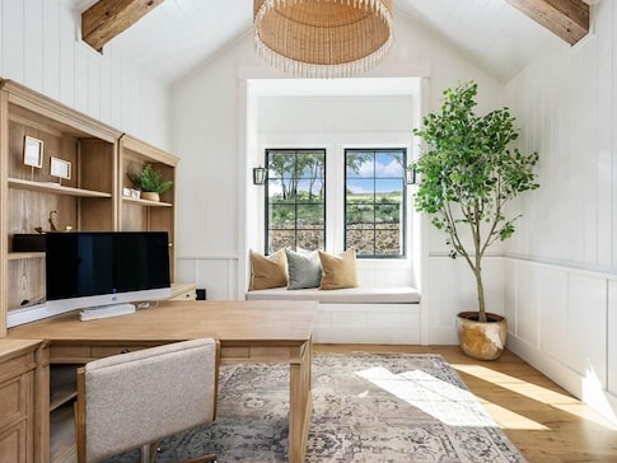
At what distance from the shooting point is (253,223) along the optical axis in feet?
14.4

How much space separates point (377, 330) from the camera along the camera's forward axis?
371 centimetres

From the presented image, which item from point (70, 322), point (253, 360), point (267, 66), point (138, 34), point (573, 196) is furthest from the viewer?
point (267, 66)

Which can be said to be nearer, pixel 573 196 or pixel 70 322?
pixel 70 322

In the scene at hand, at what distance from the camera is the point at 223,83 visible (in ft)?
13.0

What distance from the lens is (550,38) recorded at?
2810 millimetres

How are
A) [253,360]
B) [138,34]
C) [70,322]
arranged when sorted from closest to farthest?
[253,360] → [70,322] → [138,34]

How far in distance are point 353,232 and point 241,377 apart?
7.21 ft

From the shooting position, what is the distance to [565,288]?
8.53 ft

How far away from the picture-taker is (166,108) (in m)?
3.91

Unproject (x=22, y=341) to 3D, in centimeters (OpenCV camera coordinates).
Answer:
(-127, 49, 173)

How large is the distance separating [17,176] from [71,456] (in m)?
1.55

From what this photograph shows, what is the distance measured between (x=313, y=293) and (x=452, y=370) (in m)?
1.52

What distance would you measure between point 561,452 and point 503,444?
0.98 ft

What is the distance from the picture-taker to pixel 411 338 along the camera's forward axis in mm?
3685

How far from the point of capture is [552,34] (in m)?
2.78

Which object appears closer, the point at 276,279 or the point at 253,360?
the point at 253,360

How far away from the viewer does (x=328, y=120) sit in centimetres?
449

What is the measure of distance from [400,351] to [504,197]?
1774mm

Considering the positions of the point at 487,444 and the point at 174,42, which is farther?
the point at 174,42

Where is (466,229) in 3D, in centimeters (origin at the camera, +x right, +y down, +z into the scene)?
(166, -2, 367)

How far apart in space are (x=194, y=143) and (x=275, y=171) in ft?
3.39

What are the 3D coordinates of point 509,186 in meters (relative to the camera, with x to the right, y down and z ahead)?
(1.91, -0.43, 3.28)
